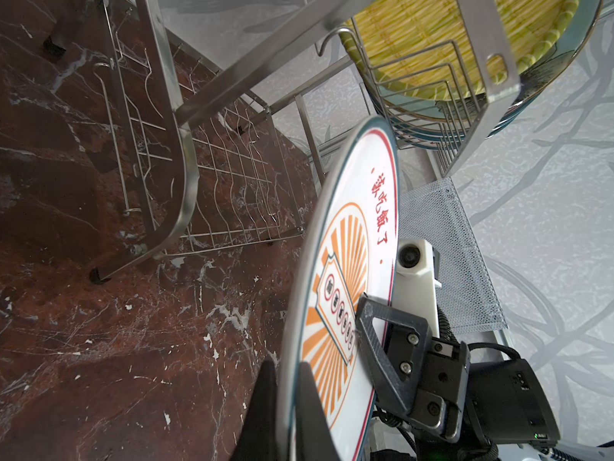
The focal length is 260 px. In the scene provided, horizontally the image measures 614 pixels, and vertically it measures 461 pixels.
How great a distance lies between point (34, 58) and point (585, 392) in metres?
1.069

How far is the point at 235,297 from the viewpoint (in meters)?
0.392

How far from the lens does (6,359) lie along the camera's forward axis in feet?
0.563

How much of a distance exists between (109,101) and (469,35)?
0.362 m

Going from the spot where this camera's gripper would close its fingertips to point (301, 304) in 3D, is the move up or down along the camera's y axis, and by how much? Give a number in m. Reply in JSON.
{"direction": "up", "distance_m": 0.032}

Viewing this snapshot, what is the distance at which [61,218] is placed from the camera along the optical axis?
22.2cm

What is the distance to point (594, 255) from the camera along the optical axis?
24.46 inches

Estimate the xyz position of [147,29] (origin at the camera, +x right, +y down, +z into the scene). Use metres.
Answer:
(-0.118, -0.138, 0.183)

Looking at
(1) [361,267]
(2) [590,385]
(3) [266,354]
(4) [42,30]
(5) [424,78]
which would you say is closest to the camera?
(1) [361,267]

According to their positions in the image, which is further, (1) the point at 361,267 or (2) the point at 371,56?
(2) the point at 371,56

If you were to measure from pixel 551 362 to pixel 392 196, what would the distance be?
2.443ft

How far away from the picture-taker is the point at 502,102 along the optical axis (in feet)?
0.409

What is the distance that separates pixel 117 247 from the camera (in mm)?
259

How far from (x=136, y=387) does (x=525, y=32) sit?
433 mm

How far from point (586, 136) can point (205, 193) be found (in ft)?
2.853

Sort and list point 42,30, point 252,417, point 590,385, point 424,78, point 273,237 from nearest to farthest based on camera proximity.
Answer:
point 252,417 → point 424,78 → point 42,30 → point 273,237 → point 590,385

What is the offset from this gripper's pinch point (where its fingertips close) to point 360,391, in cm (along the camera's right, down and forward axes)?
(4.1, 4.9, 7.9)

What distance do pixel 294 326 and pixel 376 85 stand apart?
0.687 feet

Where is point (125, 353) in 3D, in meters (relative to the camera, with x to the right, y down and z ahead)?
(-0.175, 0.110, 0.239)

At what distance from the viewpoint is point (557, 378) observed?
62.4 cm

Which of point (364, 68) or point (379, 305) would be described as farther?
point (364, 68)

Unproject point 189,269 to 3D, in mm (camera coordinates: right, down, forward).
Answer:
(-155, 48, 333)

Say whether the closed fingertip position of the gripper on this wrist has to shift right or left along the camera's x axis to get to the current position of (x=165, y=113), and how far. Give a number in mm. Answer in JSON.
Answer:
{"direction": "left", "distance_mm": 95}

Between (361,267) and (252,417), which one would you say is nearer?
(252,417)

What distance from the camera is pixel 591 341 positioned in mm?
608

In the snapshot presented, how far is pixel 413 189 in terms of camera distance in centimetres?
80.3

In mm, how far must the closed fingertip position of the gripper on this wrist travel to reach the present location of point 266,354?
361
